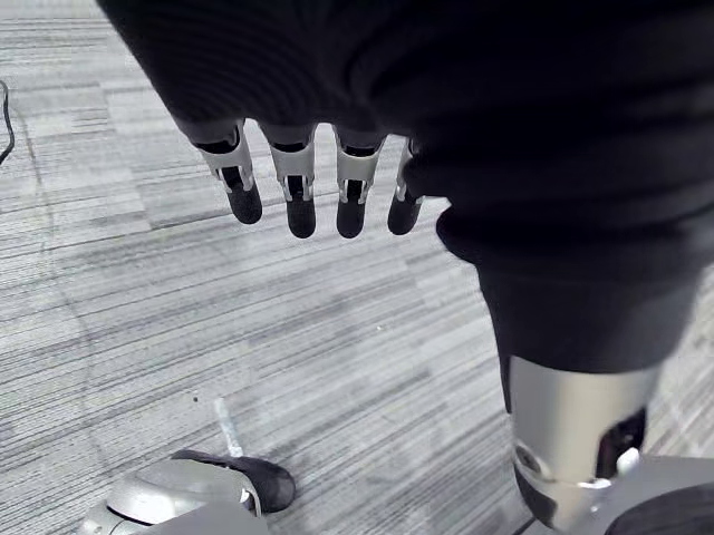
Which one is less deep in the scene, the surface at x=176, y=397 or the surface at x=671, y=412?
The surface at x=176, y=397.
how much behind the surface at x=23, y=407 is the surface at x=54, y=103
12.8 centimetres.
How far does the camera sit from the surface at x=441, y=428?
63.7 centimetres.
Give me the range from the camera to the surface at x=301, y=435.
55.4 centimetres.
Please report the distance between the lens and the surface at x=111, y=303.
52.1 centimetres.
